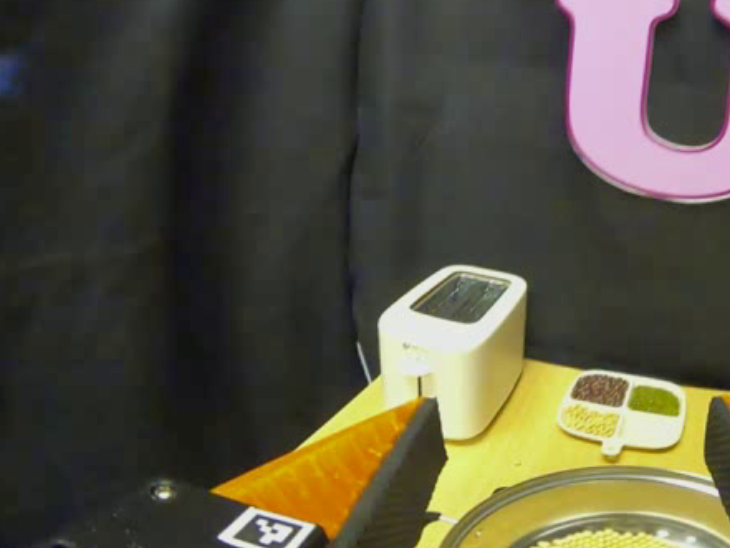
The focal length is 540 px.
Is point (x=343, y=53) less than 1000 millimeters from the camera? Yes.
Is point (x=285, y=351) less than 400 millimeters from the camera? No.
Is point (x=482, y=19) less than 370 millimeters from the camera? No.
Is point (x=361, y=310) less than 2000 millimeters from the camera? Yes.
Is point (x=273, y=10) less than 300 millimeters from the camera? No.
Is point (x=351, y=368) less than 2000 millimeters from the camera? Yes.
